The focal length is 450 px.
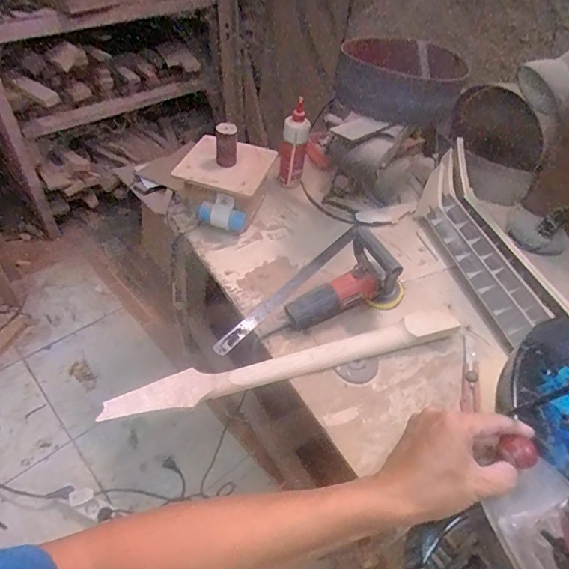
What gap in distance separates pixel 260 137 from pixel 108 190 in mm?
742

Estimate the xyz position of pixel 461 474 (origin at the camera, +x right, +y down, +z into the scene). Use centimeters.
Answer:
(14.5, 15.5, 36.9)

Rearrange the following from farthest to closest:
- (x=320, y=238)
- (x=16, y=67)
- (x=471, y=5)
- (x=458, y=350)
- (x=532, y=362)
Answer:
(x=16, y=67) > (x=471, y=5) > (x=320, y=238) > (x=458, y=350) > (x=532, y=362)

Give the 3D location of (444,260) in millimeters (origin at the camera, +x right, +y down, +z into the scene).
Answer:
(386, -59, 1087)

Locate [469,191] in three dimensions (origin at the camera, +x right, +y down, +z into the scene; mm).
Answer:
(479, -242, 1168)

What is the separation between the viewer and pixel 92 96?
5.643ft

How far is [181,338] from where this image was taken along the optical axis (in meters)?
1.649

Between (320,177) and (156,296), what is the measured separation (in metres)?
0.890

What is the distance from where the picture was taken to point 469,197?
1153 mm

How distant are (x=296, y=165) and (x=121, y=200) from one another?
1.082 metres

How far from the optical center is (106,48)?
155.1cm

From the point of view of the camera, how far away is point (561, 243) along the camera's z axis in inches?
44.16

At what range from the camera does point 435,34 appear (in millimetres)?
1355

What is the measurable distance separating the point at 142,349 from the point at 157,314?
15.5 cm

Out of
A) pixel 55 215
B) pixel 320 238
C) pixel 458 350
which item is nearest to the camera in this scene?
pixel 458 350

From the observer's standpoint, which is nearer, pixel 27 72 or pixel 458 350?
pixel 458 350

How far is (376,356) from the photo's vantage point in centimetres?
87.0

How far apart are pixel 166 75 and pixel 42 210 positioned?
2.502 feet

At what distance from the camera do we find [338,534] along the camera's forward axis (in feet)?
1.149

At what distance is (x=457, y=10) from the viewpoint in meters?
1.271

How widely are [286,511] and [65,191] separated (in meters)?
1.856

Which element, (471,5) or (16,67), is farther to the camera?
(16,67)
